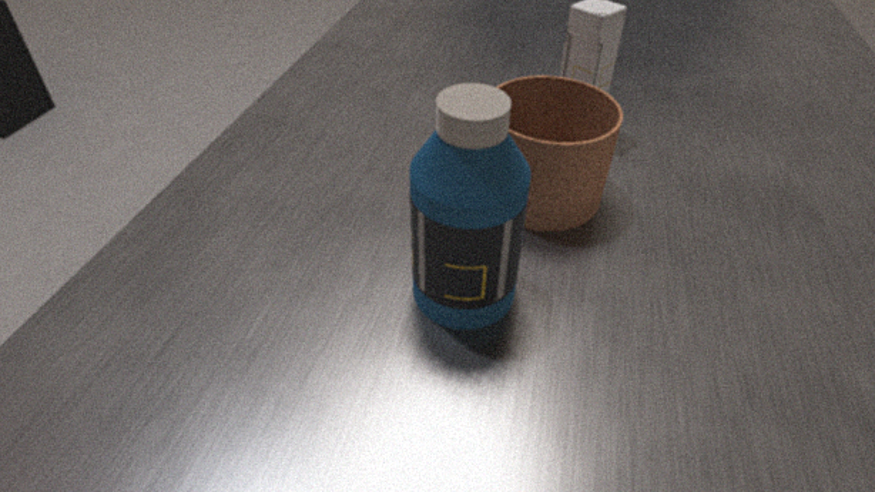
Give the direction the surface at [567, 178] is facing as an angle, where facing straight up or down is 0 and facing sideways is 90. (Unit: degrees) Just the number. 89
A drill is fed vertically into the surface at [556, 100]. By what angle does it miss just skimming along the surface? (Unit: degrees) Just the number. 1
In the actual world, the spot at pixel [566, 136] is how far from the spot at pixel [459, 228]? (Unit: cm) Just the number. 16.4
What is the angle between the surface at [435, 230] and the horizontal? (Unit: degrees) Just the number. 90
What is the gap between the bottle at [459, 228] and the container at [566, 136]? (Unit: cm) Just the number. 3.1
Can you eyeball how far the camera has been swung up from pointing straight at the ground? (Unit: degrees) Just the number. 46
